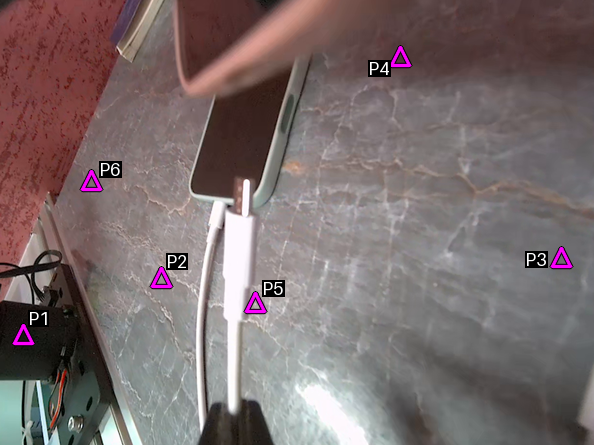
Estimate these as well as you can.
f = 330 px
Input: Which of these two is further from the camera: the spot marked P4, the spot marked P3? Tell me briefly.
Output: The spot marked P4 is more distant.
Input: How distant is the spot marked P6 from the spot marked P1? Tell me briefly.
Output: Straight line: 0.198 metres.
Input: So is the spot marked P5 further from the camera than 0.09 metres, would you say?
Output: Yes
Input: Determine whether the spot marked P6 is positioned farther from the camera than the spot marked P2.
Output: Yes
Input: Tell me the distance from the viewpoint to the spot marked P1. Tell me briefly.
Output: 0.226 metres, roughly.
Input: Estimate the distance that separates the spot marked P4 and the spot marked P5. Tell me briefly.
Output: Close to 0.130 metres.
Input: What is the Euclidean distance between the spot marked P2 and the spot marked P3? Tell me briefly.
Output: Roughly 0.214 metres.
